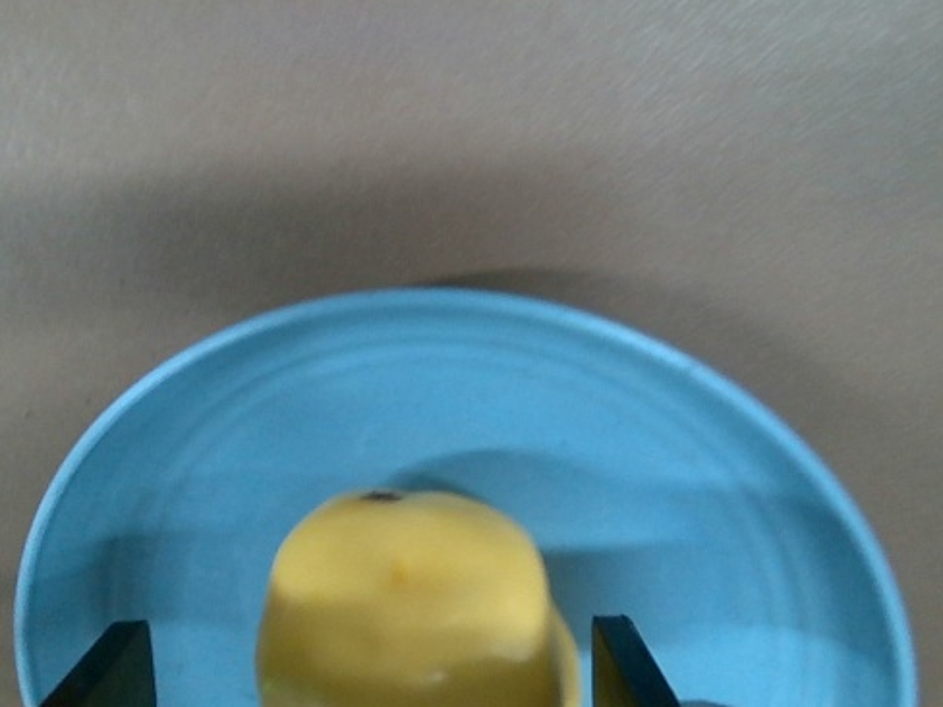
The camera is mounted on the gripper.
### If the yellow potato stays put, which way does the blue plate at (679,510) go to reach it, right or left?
Left.

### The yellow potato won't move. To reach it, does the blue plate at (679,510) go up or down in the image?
Down.

